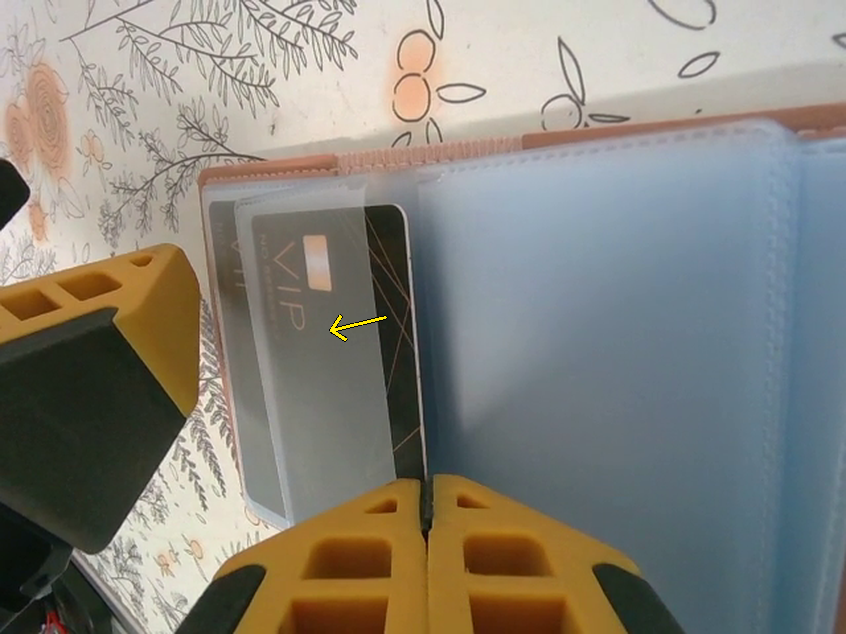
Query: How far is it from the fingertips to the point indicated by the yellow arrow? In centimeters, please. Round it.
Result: 4 cm
